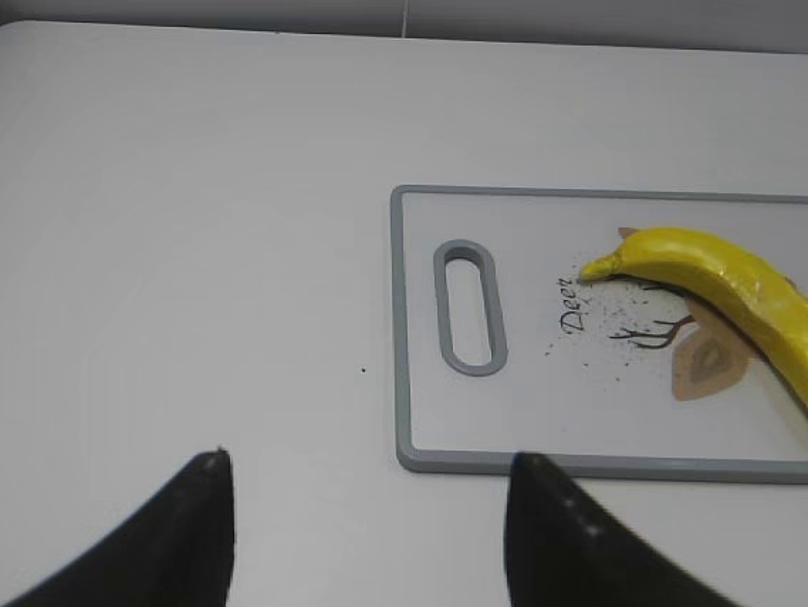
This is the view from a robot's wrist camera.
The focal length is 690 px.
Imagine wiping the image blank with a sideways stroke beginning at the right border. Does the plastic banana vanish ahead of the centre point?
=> yes
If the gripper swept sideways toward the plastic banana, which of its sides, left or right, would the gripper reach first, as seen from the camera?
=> left
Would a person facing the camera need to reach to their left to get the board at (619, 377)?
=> yes
